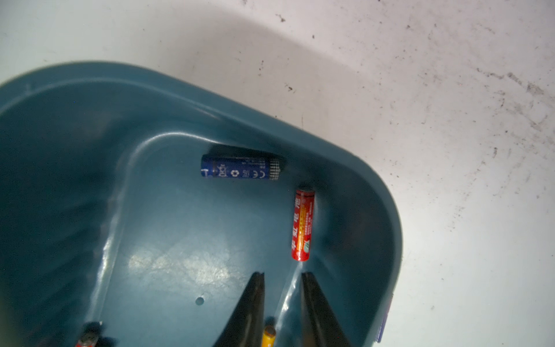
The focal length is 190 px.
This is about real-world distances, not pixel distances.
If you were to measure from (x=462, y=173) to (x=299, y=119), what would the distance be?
0.159 meters

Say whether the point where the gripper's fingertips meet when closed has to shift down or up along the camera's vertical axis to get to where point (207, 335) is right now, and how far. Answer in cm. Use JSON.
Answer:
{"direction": "down", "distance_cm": 6.2}

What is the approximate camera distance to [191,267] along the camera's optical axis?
0.135 m

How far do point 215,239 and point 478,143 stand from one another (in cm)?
23.6

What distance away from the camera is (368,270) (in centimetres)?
10.1

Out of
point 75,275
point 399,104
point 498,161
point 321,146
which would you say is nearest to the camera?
point 321,146

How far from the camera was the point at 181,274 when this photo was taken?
13.4 cm

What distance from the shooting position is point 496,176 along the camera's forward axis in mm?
184

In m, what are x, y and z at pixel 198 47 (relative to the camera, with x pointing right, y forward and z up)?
(-0.049, 0.119, 0.071)

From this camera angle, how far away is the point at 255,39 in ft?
0.409

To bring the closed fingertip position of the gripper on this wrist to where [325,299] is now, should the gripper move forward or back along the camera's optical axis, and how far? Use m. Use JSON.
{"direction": "back", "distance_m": 0.021}

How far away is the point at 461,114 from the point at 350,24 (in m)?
0.121

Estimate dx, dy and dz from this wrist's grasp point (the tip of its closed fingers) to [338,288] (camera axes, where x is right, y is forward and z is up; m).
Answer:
(0.036, 0.022, -0.014)

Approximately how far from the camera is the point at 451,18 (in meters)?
0.151

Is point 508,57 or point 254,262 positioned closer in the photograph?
point 254,262

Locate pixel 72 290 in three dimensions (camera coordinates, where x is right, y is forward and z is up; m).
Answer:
(-0.123, 0.116, -0.065)

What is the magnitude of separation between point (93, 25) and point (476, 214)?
0.322 meters

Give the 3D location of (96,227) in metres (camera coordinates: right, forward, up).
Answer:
(-0.110, 0.118, -0.031)

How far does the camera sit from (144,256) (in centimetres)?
12.8

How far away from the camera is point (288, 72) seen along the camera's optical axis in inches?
5.19

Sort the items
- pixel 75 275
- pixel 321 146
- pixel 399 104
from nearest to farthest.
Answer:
pixel 321 146 → pixel 75 275 → pixel 399 104

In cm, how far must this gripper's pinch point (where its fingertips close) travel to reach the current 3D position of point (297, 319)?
6.8

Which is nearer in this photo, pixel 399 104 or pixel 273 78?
pixel 273 78

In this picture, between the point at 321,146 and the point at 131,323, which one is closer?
the point at 321,146

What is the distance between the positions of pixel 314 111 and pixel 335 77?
27 millimetres

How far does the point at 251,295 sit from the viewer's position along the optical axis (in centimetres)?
7.8

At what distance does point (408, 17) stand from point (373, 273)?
0.168 meters
